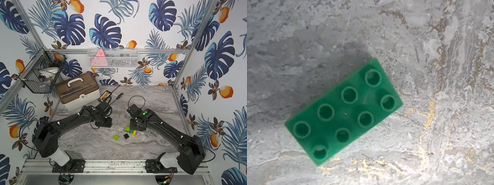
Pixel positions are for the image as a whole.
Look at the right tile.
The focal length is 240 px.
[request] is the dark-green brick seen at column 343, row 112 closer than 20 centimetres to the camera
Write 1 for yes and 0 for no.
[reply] 1
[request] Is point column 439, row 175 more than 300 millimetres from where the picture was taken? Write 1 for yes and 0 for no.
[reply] 0
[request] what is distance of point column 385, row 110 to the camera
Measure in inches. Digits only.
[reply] 5.5
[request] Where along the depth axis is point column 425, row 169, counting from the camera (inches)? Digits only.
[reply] 6.8
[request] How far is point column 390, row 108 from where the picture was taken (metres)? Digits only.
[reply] 0.140
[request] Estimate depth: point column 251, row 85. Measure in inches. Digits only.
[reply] 6.0
